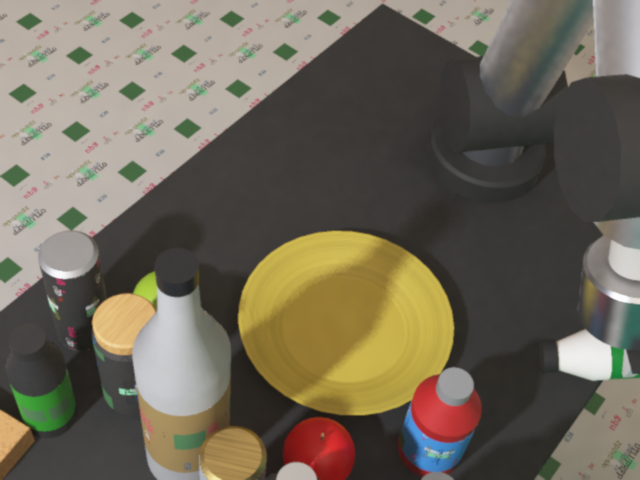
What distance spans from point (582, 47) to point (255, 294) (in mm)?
1803

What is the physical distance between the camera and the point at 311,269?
3.356 feet

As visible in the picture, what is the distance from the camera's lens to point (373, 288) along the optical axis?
3.350 ft

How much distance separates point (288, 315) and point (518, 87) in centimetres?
33.0

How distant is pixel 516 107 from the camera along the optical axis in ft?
3.308

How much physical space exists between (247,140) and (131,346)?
0.390m

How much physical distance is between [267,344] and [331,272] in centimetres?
11.6

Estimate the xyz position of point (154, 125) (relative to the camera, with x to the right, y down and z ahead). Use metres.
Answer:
(-0.384, -0.265, 2.234)

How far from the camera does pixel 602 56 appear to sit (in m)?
0.702

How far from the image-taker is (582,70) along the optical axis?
2.471 m

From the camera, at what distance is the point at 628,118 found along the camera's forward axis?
25.21 inches

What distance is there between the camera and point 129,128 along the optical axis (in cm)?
222.2

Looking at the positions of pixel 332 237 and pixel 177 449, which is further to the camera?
pixel 332 237

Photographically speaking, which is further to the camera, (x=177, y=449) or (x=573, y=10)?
(x=573, y=10)

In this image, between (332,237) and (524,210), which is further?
(524,210)

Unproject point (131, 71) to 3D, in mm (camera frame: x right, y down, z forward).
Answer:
(-456, -408, 2333)

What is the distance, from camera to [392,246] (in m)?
1.031
